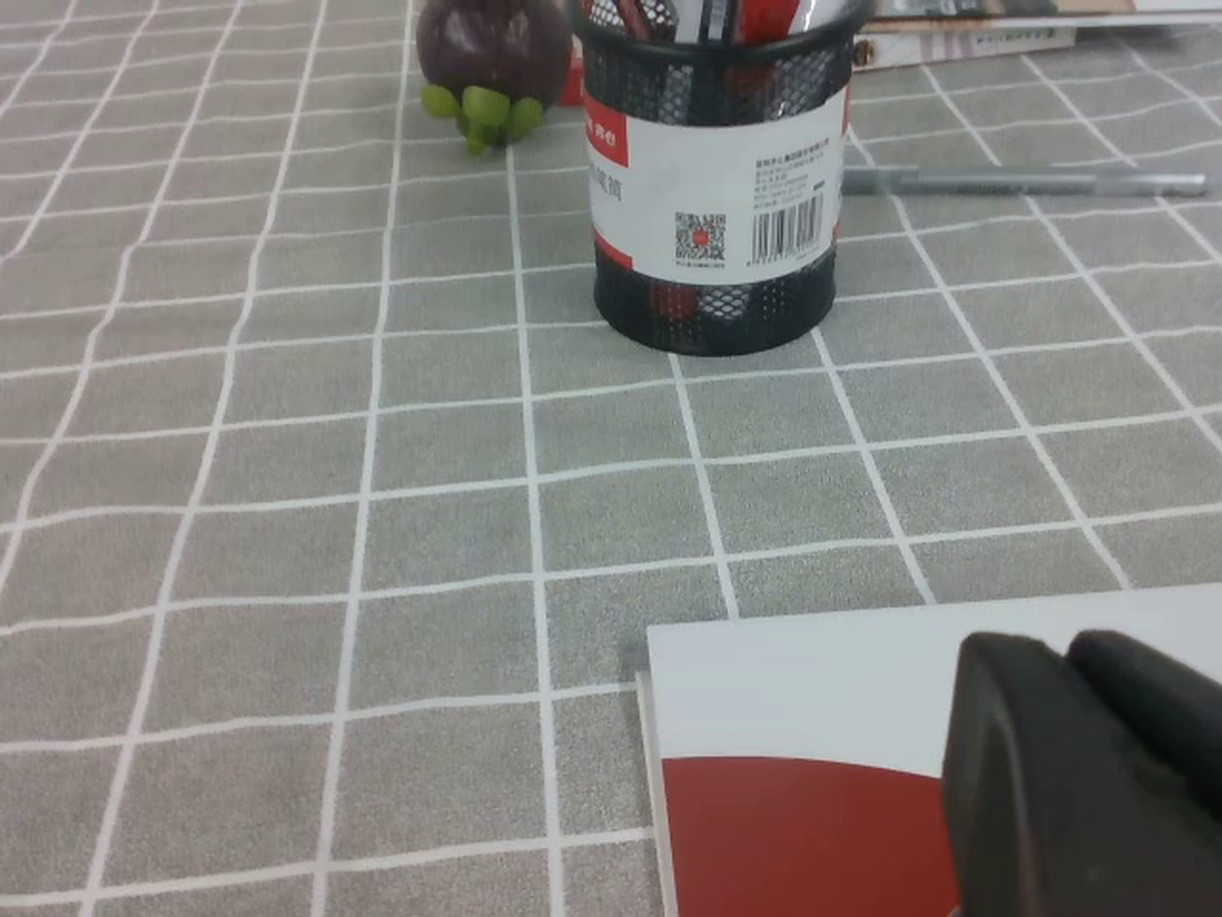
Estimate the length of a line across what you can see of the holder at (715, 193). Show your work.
Physical size ≈ 7.8 cm
Opposite edges: (589, 178), (842, 178)
Size in the image = 842 − 589 = 253 px
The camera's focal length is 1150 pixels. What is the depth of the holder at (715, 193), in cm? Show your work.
Distance from the camera = focal length × physical size / size in the image = 1150 × 7.8 / 253 = 35.5 cm
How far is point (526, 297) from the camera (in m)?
0.407
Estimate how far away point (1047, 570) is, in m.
0.295
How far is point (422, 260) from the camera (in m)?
0.432
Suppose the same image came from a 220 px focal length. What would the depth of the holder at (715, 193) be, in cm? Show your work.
Distance from the camera = focal length × physical size / size in the image = 220 × 7.8 / 253 = 6.8 cm
